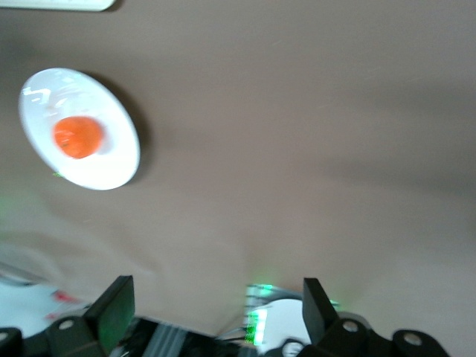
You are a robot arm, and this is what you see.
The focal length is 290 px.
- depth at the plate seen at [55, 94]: 48.6 centimeters.
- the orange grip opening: 7.8 centimeters.
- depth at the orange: 47.9 centimeters.
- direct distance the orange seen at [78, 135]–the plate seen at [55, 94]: 8.4 centimeters.
